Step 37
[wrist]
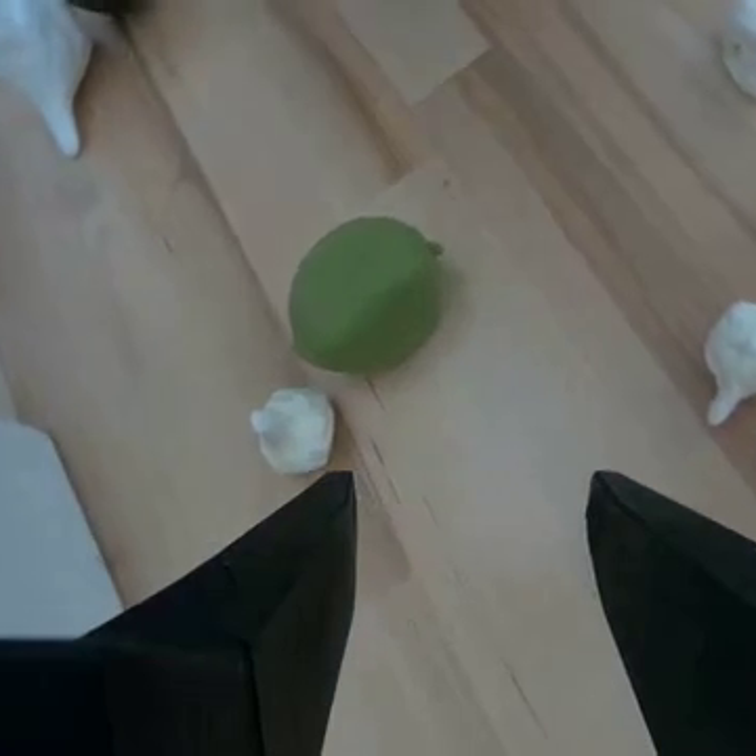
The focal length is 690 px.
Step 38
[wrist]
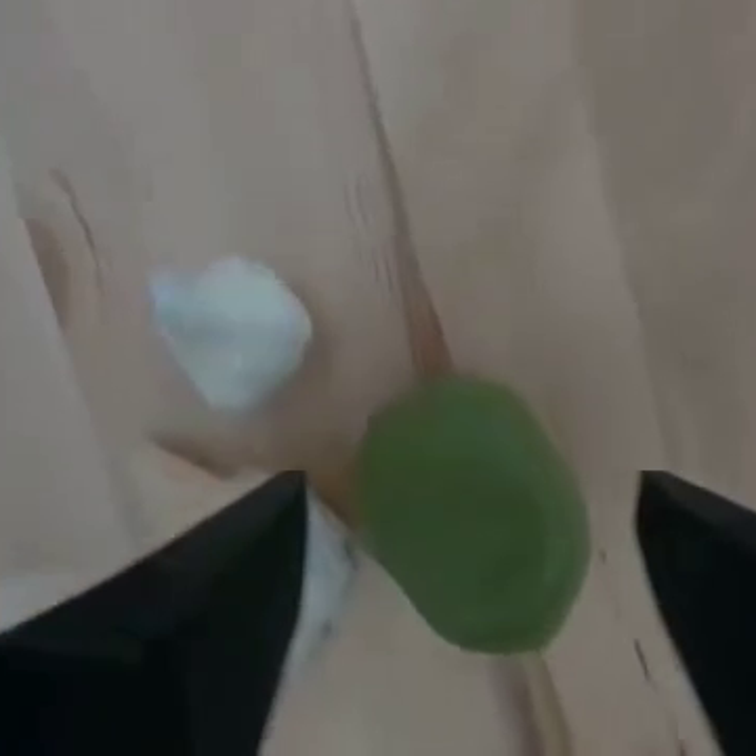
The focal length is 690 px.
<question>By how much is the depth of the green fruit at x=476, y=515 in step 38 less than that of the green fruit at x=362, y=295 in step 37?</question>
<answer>99 millimetres</answer>
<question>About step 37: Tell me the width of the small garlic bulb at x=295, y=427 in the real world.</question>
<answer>Approximately 29 millimetres</answer>
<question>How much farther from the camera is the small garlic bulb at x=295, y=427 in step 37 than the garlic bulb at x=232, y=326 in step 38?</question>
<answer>103 millimetres</answer>
